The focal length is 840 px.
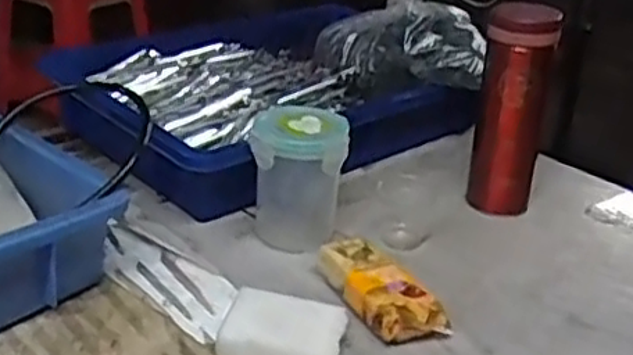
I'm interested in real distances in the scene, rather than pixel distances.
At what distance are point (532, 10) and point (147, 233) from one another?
0.37 meters

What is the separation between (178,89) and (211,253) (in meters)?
0.19

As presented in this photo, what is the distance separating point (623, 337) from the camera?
604 mm

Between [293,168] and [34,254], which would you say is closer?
[34,254]

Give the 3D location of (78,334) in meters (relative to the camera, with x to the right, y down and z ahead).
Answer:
(-0.162, 0.107, 0.567)

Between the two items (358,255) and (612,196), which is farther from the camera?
(612,196)

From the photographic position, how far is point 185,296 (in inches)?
24.29

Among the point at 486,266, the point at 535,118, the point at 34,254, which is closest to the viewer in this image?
the point at 34,254

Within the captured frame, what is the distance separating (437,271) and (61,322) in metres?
0.28

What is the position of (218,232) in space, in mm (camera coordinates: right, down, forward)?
(-82, 46, 704)

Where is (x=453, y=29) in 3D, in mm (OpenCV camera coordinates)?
(135, -146, 832)

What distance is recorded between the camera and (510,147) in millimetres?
738

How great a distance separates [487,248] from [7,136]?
40.0 centimetres

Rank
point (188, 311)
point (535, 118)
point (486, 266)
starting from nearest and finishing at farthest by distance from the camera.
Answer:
point (188, 311), point (486, 266), point (535, 118)

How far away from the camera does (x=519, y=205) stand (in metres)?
0.77

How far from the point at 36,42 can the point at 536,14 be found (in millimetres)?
1671

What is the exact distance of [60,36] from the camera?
2053mm

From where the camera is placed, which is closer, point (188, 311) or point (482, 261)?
point (188, 311)

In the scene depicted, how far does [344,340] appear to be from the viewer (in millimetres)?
587

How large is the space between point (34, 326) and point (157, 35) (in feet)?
5.47

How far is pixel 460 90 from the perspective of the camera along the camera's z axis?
2.773ft

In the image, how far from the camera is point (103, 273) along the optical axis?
630 millimetres

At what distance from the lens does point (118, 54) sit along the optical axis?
0.90 m
